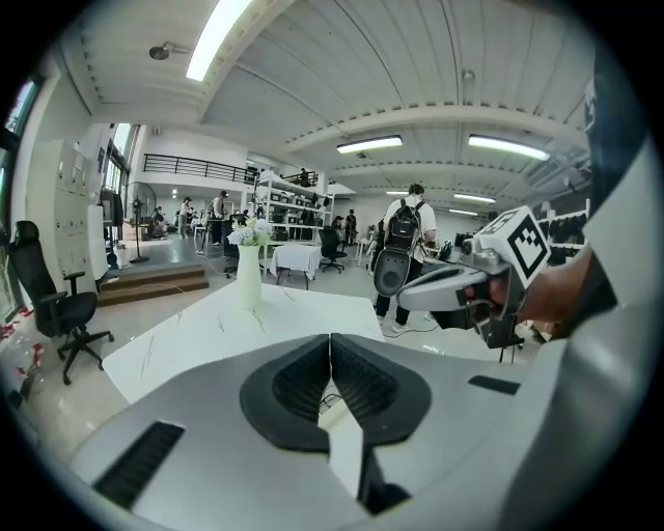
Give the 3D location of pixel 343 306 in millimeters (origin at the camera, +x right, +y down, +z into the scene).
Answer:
(64, 199, 648)

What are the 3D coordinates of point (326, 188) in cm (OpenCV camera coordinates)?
(-8.1, -221.1, 455.7)

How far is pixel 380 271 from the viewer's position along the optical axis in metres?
1.51

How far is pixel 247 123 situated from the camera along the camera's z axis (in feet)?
7.08

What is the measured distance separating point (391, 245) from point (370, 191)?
3960 mm

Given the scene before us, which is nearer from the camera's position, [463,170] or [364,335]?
[364,335]

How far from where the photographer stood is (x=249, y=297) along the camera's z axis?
0.53 meters

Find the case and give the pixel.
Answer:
(334,410)

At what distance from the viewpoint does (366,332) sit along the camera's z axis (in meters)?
0.48

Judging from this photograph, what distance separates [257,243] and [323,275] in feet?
9.82

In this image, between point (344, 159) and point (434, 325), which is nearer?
point (434, 325)

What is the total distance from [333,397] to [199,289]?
265.5cm

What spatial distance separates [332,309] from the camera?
0.62 metres

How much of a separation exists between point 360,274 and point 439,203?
3961mm

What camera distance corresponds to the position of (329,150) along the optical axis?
130.08 inches

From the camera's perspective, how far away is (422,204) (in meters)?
1.42

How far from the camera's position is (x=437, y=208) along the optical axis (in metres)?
4.75

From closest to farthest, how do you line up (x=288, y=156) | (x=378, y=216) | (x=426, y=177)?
1. (x=288, y=156)
2. (x=426, y=177)
3. (x=378, y=216)
